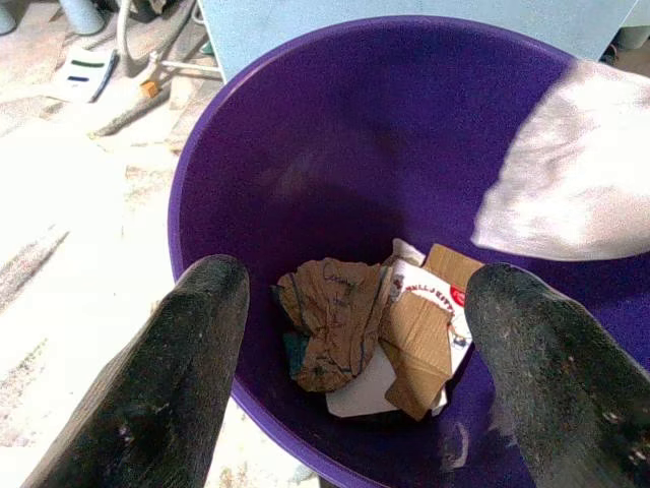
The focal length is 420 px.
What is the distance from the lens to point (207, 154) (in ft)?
0.75

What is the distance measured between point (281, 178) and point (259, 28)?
12.9 centimetres

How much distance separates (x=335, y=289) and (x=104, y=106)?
0.93m

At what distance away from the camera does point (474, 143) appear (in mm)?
333

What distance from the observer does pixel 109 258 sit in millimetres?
828

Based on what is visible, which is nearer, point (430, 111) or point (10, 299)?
point (430, 111)

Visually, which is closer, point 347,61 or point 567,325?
point 567,325

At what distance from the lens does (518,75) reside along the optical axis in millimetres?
280

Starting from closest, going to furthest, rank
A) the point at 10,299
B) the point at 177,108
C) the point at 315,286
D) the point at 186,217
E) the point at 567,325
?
the point at 567,325 → the point at 186,217 → the point at 315,286 → the point at 10,299 → the point at 177,108

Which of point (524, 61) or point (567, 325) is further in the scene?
point (524, 61)

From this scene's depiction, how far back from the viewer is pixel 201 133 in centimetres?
21.9

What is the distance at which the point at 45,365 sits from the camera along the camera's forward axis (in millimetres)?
728

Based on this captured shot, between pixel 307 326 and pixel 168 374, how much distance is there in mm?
328

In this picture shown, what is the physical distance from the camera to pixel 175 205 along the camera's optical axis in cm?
20.2

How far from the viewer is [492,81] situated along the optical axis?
29.0 centimetres

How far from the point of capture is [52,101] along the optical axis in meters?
1.03

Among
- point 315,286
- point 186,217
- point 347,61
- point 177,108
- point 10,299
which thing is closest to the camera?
point 186,217

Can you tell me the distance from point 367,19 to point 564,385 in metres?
0.25

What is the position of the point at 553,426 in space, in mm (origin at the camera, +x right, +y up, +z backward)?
(38, -31, -69)

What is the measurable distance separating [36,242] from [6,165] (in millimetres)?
236

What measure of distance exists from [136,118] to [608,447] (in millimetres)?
1129

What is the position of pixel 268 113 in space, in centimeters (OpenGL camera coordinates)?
(-3.7, 8.3, -26.2)

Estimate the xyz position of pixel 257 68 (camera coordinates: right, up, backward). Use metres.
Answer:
(-0.040, 0.101, -0.236)
